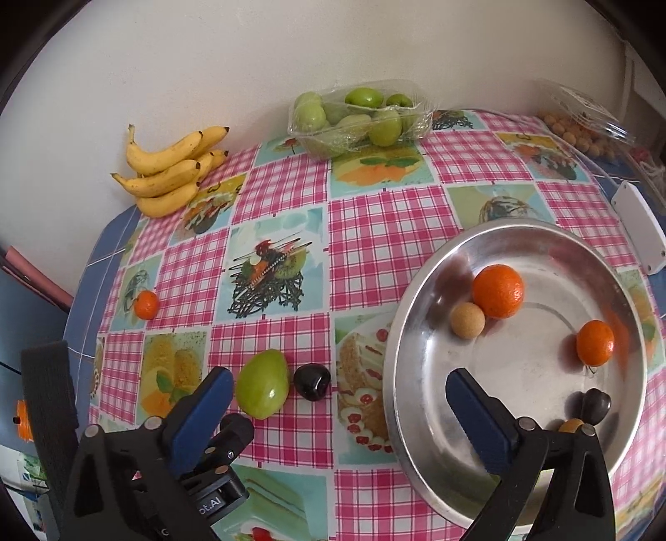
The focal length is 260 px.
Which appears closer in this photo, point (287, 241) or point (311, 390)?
point (311, 390)

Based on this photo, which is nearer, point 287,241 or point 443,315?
point 443,315

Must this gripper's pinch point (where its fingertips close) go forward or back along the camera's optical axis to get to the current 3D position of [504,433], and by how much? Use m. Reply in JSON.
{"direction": "back", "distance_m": 0.068}

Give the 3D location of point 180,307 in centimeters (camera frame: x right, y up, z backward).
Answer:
(-18.3, -1.6, -25.8)

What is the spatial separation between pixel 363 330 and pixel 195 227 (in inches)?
10.80

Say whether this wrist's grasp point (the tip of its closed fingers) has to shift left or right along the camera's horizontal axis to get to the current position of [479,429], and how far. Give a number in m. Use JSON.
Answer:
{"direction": "right", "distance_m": 0.052}

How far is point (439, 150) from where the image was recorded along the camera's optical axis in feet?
0.872

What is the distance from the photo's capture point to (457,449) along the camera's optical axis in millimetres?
138

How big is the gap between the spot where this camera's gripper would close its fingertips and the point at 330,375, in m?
0.062

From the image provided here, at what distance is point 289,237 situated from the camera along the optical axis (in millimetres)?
255

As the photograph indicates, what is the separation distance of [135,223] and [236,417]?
504mm

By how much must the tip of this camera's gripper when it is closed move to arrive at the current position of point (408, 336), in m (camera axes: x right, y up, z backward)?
(0.045, 0.009, -0.029)

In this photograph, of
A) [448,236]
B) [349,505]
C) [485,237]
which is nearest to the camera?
[349,505]

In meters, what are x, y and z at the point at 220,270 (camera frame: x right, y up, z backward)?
(-0.130, 0.025, -0.262)

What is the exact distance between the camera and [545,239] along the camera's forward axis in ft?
0.522

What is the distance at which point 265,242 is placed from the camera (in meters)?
0.261

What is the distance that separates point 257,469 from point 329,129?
1.119 feet

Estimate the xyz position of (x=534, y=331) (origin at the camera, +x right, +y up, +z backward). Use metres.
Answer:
(0.155, -0.030, -0.156)

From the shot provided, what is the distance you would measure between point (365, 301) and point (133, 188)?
441 millimetres

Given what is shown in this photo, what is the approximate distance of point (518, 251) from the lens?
0.570ft

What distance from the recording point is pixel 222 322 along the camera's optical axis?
232 mm

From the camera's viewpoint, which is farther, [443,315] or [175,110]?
[175,110]

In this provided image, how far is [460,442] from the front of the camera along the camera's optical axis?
0.458ft

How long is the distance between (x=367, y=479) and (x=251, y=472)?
0.308ft

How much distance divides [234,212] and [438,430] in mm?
320

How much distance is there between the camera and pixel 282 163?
12.97 inches

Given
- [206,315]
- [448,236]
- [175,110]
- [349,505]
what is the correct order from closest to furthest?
[349,505] → [448,236] → [206,315] → [175,110]
